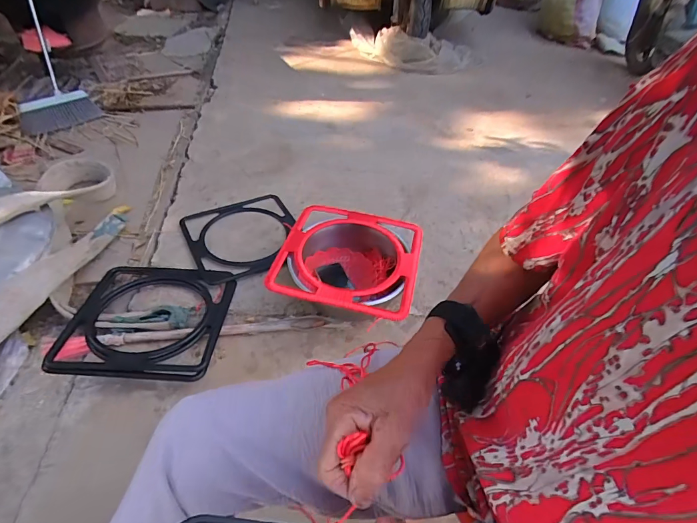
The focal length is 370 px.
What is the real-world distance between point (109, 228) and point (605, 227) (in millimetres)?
1268

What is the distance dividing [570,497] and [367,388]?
5.67 inches

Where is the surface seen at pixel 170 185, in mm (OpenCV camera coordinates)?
(-677, -290, 1422)

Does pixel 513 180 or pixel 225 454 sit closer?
pixel 225 454

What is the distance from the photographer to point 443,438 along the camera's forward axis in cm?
36.2

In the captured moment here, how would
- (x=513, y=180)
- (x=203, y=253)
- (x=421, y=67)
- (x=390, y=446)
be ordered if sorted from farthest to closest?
1. (x=421, y=67)
2. (x=513, y=180)
3. (x=203, y=253)
4. (x=390, y=446)

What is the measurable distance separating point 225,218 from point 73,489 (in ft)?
2.591

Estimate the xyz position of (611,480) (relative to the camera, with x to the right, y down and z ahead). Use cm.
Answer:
(13.8, 11.5, 19.6)

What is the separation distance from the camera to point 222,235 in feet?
3.775

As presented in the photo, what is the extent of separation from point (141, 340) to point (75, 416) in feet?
0.622

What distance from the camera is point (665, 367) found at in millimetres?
182

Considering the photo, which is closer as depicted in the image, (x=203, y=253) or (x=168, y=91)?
(x=203, y=253)

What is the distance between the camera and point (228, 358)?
891 mm

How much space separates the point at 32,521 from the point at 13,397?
30.6 centimetres

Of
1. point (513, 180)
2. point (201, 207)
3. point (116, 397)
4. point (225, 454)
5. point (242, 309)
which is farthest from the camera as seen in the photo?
point (513, 180)

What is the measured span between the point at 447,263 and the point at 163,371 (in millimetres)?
814

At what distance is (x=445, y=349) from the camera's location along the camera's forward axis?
323mm

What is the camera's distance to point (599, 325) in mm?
223

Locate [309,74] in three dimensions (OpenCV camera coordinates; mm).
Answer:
(-223, -1074, 2149)

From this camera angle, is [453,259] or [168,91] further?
[168,91]

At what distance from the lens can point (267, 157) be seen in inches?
57.73

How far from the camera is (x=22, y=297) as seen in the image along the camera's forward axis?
889 mm

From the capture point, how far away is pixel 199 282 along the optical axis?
1.025 m
